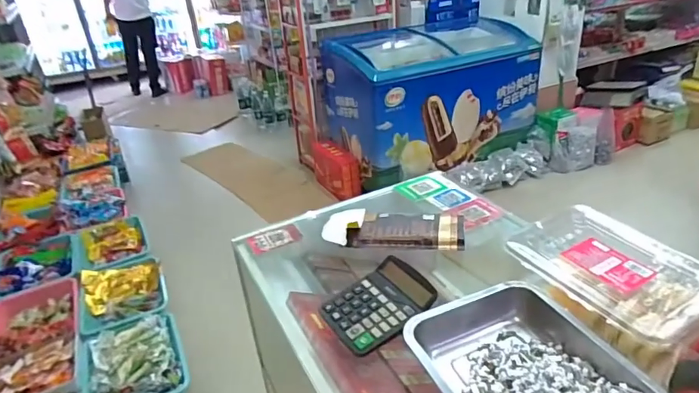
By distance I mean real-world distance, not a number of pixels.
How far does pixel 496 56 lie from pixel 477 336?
2.28 meters

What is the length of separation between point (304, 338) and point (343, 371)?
0.08m

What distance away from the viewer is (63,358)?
59.80 inches

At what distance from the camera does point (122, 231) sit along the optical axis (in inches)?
87.51

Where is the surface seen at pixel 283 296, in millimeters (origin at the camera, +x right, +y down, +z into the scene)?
(-110, 170, 797)

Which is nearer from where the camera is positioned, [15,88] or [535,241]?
[535,241]

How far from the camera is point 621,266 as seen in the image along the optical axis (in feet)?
1.99

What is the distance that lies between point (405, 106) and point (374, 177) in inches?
17.70

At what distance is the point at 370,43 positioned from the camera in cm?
281.7

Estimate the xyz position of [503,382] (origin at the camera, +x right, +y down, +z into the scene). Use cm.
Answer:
(18.4, 22.0, 54.5)

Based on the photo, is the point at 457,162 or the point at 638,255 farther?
the point at 457,162

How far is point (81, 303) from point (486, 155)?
2233mm

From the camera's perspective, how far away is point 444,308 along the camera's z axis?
619mm

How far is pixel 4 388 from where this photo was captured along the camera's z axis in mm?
1463

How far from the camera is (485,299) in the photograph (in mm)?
633

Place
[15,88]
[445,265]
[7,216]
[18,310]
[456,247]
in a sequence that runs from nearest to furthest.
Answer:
[456,247] < [445,265] < [18,310] < [7,216] < [15,88]

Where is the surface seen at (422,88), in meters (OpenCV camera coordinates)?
(0.389, -0.571, 2.425)

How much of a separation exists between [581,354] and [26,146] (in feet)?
8.87

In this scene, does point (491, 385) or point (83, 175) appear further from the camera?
point (83, 175)

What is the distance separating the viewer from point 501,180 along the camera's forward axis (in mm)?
2757

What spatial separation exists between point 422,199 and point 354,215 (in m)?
0.16

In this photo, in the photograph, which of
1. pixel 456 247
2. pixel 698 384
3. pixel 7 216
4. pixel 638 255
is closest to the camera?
pixel 698 384

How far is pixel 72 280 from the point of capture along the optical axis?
1888 mm
